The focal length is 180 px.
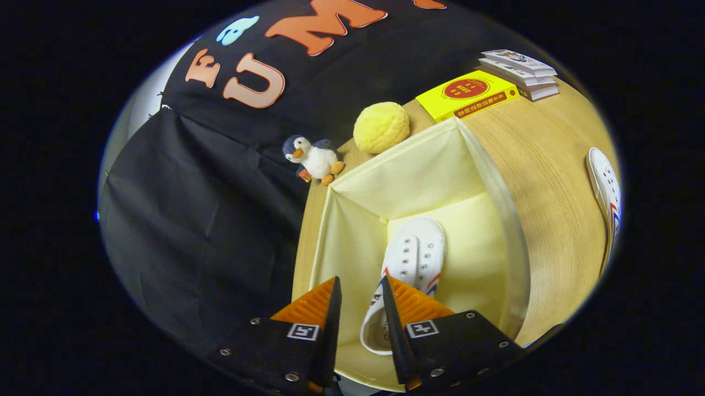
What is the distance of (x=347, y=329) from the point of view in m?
0.18

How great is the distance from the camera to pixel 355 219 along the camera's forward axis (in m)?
0.27

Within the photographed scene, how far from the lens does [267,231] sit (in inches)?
34.08

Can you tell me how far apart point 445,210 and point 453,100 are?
0.33m

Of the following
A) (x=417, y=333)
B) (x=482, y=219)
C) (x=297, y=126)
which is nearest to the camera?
(x=417, y=333)

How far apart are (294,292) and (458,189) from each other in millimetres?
533

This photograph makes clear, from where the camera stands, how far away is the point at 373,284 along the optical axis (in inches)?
9.66

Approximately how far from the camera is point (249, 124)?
741 millimetres

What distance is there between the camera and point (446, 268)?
0.715ft

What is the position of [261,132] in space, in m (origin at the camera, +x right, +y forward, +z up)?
(-0.522, 0.804, 0.450)

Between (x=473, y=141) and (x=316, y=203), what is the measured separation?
57.5 cm

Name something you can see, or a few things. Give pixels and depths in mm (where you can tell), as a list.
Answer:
- yellow bumpy ball (381,127): 394 mm
- wooden table (551,165)
- toy penguin (313,157): 582 mm
- yellow book (468,94): 297 mm
- pale yellow storage box (499,186): 95 mm

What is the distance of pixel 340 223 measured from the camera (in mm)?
243

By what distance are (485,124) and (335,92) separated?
1.933 ft

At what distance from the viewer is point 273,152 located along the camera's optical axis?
92.5 cm

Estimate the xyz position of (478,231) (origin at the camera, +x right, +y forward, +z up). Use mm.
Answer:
(165, 208, -41)

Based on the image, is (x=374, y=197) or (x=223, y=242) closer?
(x=374, y=197)

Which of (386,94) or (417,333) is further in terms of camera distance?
(386,94)
